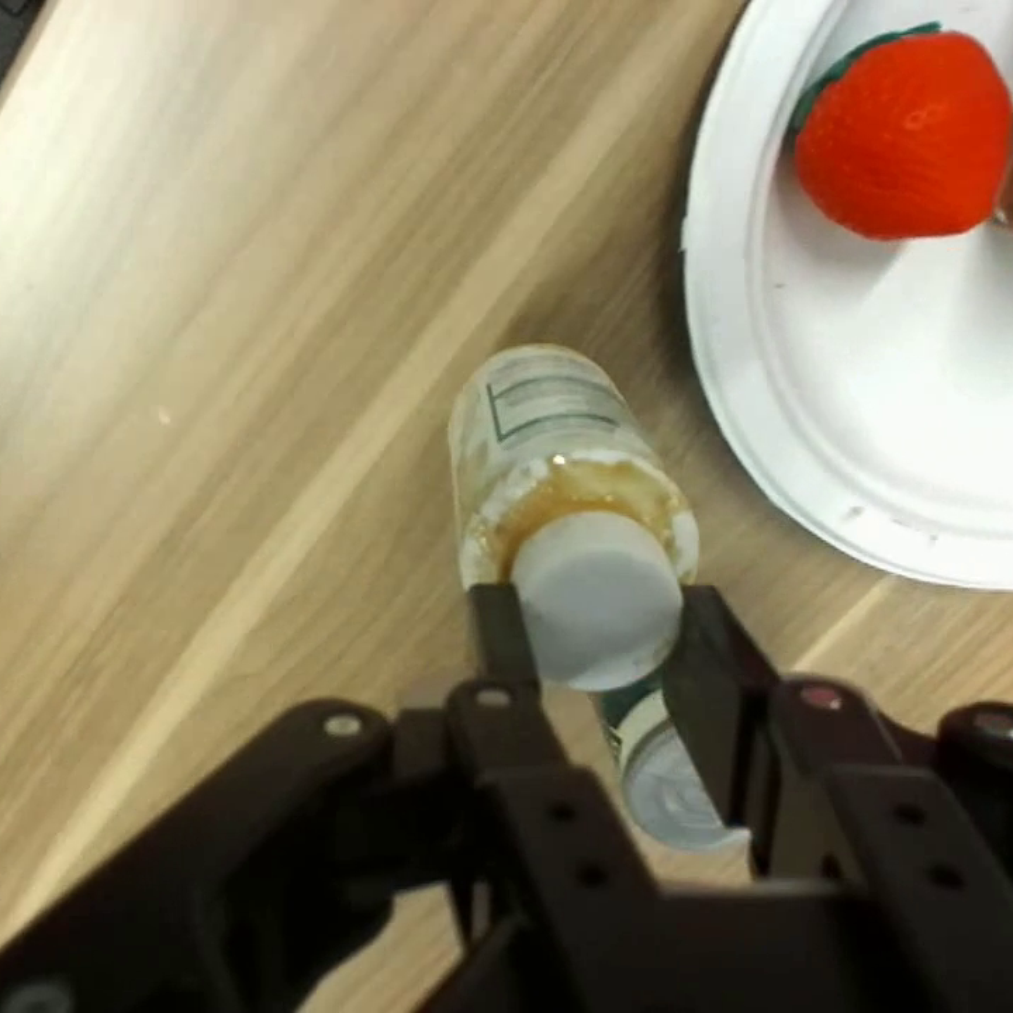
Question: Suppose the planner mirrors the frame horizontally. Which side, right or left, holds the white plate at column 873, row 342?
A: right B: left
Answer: B

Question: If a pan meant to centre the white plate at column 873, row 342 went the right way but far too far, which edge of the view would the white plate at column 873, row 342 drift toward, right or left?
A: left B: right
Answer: A

